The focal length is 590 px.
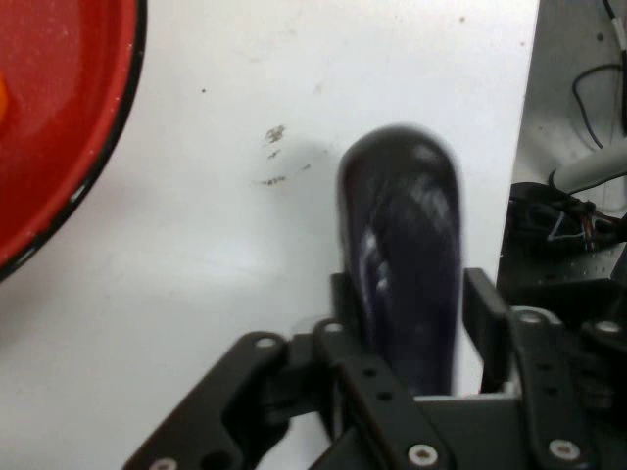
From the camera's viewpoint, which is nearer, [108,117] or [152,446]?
[152,446]

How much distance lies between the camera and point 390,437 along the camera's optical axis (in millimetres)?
97

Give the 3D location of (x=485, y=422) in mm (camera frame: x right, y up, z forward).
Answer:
(32, -35, 110)

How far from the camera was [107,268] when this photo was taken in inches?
8.50

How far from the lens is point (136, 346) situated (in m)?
0.21

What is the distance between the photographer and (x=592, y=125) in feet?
3.62

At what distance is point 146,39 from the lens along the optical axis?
232mm

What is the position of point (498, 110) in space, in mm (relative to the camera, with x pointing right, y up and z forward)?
(78, 53, 252)

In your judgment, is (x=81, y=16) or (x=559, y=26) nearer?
(x=81, y=16)

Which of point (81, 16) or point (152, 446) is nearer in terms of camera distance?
point (152, 446)

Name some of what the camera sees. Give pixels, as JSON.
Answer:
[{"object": "eggplant", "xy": [402, 265]}]

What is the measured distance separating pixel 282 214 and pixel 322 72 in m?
0.06

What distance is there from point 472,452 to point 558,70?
1135mm

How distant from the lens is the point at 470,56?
25.3 centimetres

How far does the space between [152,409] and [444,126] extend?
15.8cm

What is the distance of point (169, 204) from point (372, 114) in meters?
0.09

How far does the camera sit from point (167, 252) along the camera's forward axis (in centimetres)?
22.0

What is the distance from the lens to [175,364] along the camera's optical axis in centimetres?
21.4
